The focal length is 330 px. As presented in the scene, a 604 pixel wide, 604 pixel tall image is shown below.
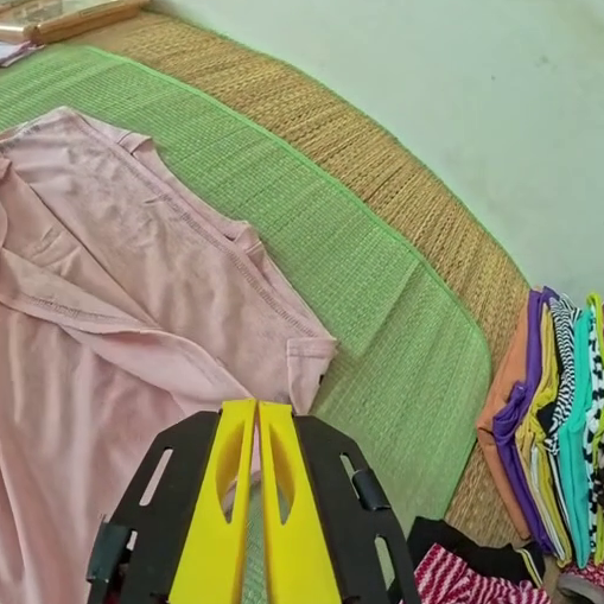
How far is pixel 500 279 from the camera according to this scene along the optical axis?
0.602 metres

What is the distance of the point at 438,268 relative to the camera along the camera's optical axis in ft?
1.704

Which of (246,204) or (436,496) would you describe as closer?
(436,496)

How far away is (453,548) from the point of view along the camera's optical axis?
10.92 inches

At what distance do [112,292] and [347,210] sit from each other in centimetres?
33.1

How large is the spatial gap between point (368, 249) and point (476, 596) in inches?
18.02

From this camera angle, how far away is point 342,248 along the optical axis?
1.462 ft

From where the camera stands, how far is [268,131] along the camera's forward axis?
512mm

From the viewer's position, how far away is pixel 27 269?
26.2cm

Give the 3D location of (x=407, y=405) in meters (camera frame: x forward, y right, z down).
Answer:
(0.370, 0.127, 0.114)

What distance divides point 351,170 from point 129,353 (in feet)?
1.443

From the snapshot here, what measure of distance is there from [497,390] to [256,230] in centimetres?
36.8

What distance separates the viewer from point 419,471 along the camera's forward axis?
335 mm

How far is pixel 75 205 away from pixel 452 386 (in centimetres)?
50.6

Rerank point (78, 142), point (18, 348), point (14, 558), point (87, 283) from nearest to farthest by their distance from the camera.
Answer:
1. point (14, 558)
2. point (18, 348)
3. point (87, 283)
4. point (78, 142)

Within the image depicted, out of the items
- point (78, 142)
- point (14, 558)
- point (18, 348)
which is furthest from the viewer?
point (78, 142)

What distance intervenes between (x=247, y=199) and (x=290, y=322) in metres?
0.177

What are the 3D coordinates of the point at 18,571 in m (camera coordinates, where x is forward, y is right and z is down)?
(0.132, -0.220, 0.187)

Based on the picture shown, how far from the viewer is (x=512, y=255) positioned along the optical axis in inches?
25.94

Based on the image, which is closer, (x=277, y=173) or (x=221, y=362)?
(x=221, y=362)

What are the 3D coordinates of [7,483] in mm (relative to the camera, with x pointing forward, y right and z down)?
(165, -232, 123)

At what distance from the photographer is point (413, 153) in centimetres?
66.3

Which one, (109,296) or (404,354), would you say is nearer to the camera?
(109,296)
